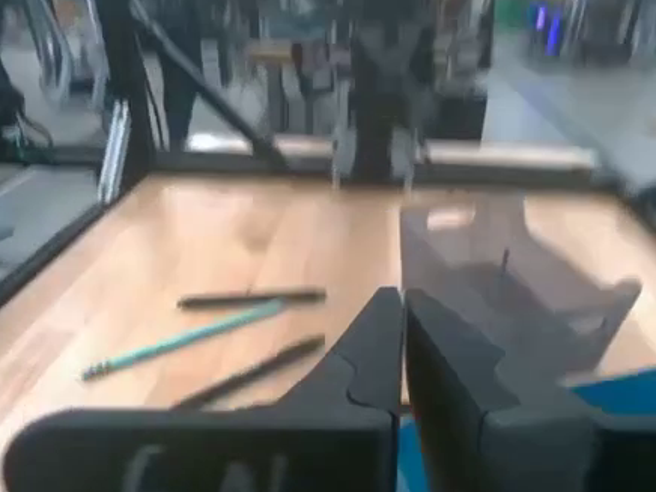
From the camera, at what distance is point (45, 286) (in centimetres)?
51.1

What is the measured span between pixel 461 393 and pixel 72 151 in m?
0.86

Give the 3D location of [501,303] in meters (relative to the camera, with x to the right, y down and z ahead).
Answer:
(0.175, 0.057, 0.484)

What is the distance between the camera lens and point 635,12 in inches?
159.40

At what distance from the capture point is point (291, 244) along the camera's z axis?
1.930 feet

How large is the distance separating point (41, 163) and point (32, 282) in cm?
35.3

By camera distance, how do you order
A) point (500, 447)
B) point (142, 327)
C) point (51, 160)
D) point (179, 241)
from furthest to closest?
point (51, 160), point (179, 241), point (142, 327), point (500, 447)

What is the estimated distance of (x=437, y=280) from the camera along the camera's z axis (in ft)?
1.40

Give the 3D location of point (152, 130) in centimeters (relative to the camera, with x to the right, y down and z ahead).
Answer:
(-26.5, -17.6, 74.8)

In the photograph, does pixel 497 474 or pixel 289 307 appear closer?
pixel 497 474

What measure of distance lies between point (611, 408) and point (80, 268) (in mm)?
517

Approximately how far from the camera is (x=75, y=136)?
0.82 metres

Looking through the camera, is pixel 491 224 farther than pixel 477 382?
Yes

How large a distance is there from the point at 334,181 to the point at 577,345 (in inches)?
17.84

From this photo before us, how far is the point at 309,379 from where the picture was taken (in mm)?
67

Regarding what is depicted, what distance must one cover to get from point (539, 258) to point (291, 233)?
29.0cm

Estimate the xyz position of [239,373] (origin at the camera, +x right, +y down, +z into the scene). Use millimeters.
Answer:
(-69, 101, 391)

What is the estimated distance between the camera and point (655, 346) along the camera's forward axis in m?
0.43

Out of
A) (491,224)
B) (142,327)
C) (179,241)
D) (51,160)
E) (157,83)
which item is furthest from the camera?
(51,160)

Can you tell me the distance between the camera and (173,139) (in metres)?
0.80

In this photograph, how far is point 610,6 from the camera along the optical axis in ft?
13.31

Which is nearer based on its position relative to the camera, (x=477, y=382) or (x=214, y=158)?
(x=477, y=382)

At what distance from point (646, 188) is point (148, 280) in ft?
2.16
